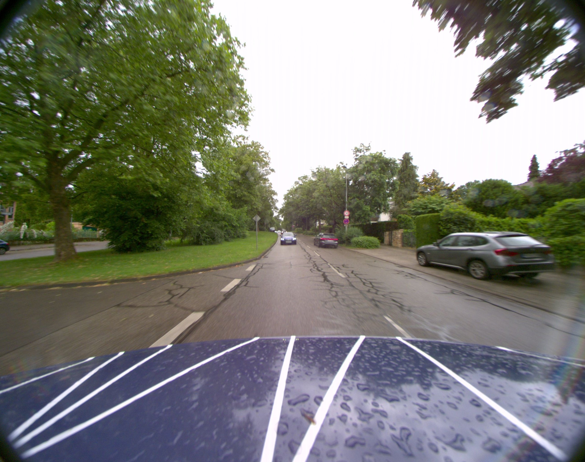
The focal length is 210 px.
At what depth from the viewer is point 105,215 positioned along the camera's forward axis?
13.4m

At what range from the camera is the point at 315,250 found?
16.7 metres

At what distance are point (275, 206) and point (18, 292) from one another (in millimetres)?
48287

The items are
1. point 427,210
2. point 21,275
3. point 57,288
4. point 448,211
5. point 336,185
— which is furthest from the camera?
point 336,185

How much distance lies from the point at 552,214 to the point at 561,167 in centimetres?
1129

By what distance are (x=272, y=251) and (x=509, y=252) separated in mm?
13703

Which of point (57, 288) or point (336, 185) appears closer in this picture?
point (57, 288)

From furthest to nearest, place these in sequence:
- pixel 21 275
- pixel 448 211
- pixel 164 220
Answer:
pixel 164 220 → pixel 448 211 → pixel 21 275

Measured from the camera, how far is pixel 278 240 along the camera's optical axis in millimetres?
32203

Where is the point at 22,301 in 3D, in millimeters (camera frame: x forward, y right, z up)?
(5474, -7219, -1824)

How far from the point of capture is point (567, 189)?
43.5 feet

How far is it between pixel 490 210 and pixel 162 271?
1915cm

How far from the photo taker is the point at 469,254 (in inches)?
275

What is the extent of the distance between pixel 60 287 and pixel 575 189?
87.8 feet

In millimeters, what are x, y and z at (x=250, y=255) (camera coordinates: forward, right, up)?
(12586, -2663, -1391)

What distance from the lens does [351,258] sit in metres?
12.5

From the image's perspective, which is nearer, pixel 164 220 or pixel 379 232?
pixel 164 220

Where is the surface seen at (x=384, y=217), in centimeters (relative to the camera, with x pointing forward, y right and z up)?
(4704, 2078, 355)

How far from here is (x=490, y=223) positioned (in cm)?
1289

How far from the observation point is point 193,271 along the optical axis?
808cm

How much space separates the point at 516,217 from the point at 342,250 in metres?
11.5

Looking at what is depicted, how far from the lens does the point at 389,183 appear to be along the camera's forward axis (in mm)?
22246

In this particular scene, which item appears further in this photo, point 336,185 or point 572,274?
point 336,185
